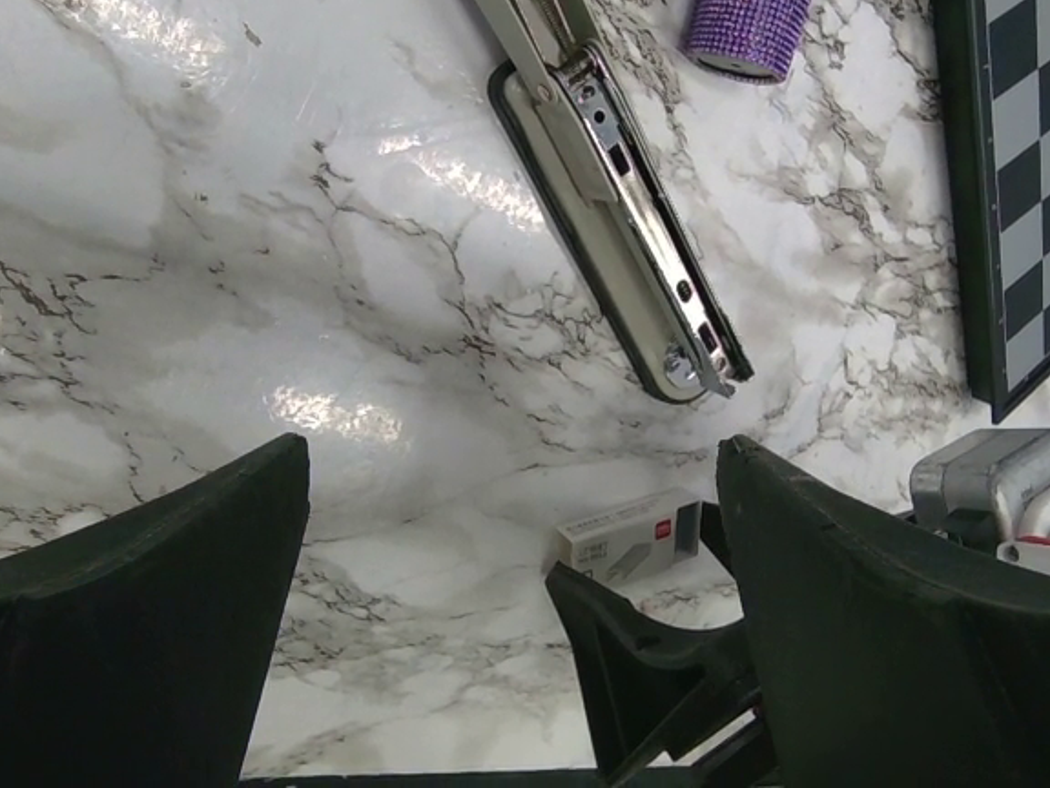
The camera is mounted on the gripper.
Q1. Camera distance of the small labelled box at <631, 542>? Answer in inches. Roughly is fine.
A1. 12 in

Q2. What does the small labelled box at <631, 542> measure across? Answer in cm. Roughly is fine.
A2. 3 cm

